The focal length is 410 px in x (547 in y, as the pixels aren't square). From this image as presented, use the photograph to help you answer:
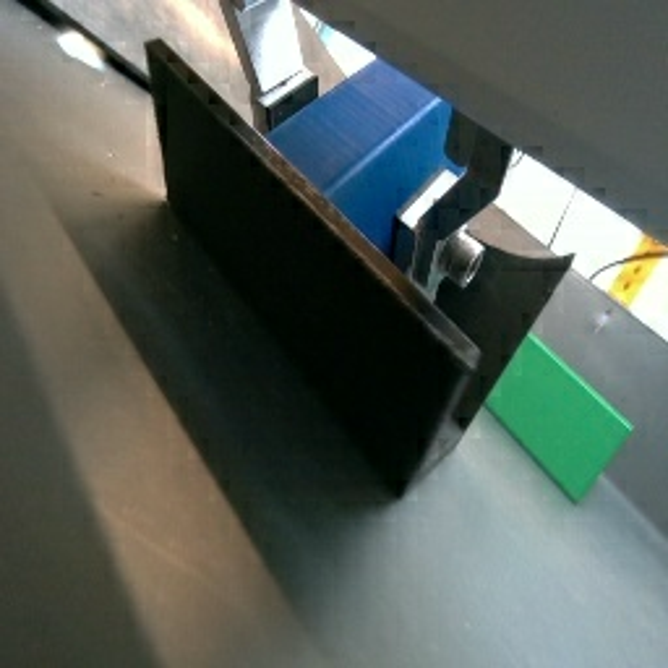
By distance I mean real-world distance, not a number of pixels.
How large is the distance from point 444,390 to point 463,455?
10.5cm

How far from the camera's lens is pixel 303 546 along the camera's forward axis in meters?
0.073

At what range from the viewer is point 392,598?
7.9 centimetres

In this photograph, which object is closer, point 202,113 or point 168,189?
point 202,113

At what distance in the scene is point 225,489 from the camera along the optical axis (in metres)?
0.071

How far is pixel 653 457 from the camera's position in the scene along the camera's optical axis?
475 millimetres

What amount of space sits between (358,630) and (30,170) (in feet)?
0.375

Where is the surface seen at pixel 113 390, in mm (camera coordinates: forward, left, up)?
(70, 37, -7)

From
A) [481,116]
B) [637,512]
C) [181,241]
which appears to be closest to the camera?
[481,116]

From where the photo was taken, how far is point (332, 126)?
0.111 m

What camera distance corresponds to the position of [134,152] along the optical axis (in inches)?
6.96

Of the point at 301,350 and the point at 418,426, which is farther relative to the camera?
the point at 301,350

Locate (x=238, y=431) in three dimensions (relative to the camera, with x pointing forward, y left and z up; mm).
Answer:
(85, 18, -15)

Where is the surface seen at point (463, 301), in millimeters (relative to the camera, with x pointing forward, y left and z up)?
(173, -58, 10)

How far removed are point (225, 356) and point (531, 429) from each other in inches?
9.80

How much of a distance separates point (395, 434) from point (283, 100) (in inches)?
3.54

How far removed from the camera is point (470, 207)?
9.5 cm

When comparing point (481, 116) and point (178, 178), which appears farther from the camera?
point (178, 178)

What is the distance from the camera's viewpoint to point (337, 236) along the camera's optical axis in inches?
3.57

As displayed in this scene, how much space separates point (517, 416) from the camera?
0.288m

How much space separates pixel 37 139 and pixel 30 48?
0.318 feet

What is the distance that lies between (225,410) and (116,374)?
23mm

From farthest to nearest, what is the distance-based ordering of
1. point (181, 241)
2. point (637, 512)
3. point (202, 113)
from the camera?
point (637, 512) → point (181, 241) → point (202, 113)
